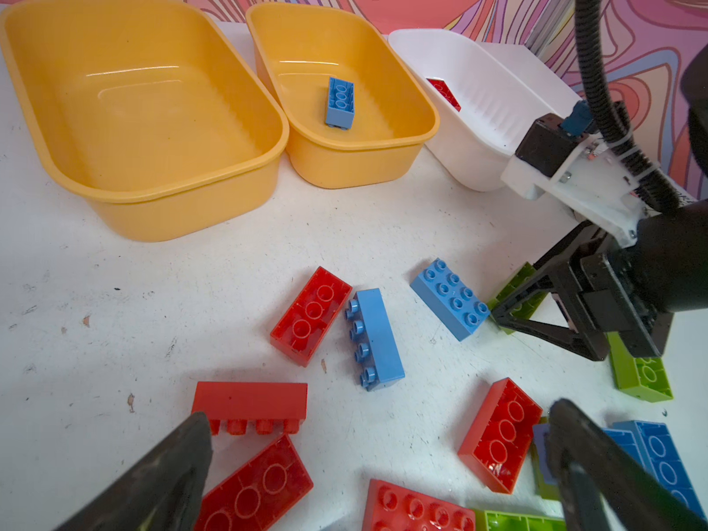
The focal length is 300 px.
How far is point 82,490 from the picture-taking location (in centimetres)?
16.4

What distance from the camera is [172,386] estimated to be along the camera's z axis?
19.7 centimetres

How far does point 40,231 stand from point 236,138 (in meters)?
0.176

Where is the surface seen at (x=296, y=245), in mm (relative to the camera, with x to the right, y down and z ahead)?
(-52, -17, 270)

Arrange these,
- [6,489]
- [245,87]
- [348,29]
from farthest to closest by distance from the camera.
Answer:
[348,29], [245,87], [6,489]

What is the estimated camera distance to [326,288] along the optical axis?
233mm

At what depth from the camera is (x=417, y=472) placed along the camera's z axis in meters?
0.205

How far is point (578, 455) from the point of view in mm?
75

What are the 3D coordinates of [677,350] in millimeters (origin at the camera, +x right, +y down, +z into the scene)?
(341, 83, 314)

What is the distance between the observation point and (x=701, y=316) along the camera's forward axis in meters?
0.349

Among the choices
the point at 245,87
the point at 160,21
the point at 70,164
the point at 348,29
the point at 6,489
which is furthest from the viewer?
the point at 348,29

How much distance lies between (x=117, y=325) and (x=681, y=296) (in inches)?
13.90

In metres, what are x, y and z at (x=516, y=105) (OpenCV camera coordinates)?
(0.227, -0.210, 0.411)

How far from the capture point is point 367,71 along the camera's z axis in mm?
404

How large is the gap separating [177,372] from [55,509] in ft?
0.254

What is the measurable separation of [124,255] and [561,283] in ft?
1.029

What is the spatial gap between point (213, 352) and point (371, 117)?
32.2cm

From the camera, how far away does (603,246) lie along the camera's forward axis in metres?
0.182

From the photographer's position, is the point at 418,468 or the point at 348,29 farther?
the point at 348,29

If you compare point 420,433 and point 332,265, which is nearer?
point 420,433

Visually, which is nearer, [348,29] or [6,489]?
[6,489]

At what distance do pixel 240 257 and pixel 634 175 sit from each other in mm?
268

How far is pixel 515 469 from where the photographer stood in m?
0.199
